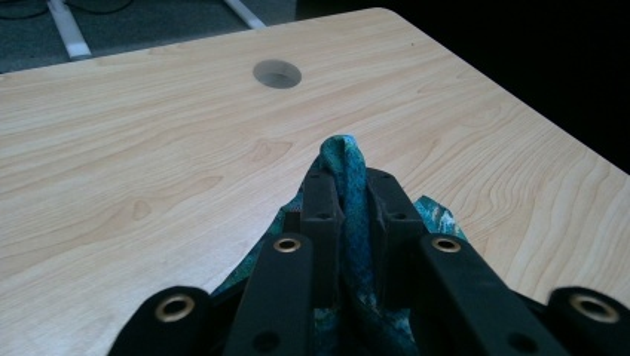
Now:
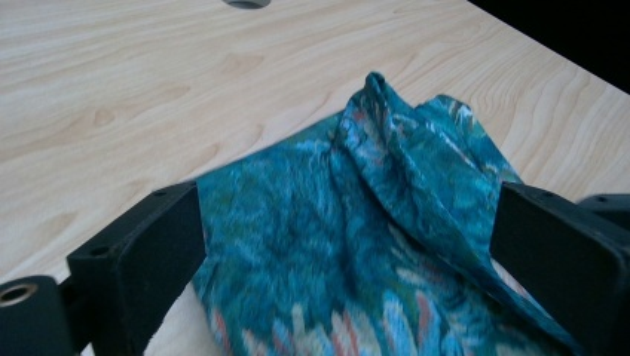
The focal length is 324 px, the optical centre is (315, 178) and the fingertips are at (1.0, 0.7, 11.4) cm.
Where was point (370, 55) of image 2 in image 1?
[394, 141]
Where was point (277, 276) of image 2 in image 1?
out of view
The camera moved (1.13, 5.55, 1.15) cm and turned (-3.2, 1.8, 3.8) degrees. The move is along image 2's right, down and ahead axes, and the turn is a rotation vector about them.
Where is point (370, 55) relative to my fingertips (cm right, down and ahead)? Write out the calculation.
Match in image 1: (394, 141)
Lens distortion: small
With the camera's turn undone = (394, 141) rotated by (3.2, -1.8, -3.8) degrees = (381, 118)
Disparity in y = 118 - 55 = 63 px
Pixels from centre = 118 - 178 = -60 px
Depth = (focal length * move down - pixels from centre * move ahead) / disparity = (324 * 5.55 - (-60) * 1.15) / 63 = (1798.2 - (-69)) / 63 = 1867.2 / 63 = 29.6 cm
Right of the camera = (x - centre x) * depth / focal length = (370 - 315) * 29.6 / 324 = 5.0 cm
Down from the camera = (y - centre y) * depth / focal length = (55 - 178) * 29.6 / 324 = -11.2 cm
Offset = (right, down, depth) - fingertips = (5.0, -11.2, 29.6) - (1.0, 0.7, 11.4) = (4.0, -11.9, 18.2) cm
Between the fingers? no
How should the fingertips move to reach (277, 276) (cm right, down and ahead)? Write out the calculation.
Match in image 1: out of view, so can't triangulate
Depth: about 14.5 cm
Right of the camera = (x - centre x) * depth / focal length = (277 - 315) * 14.5 / 324 = -1.7 cm
Down from the camera = (y - centre y) * depth / focal length = (276 - 178) * 14.5 / 324 = 4.4 cm
Offset = (right, down, depth) - fingertips = (-1.7, 4.4, 14.5) - (1.0, 0.7, 11.4) = (-2.7, 3.7, 3.1) cm
Between the fingers? no
